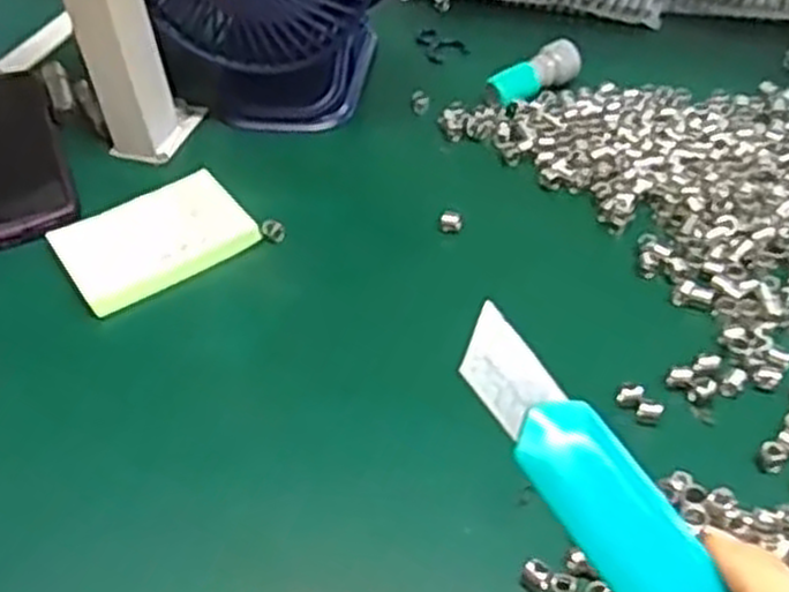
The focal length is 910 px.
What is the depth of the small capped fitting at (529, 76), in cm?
56.4
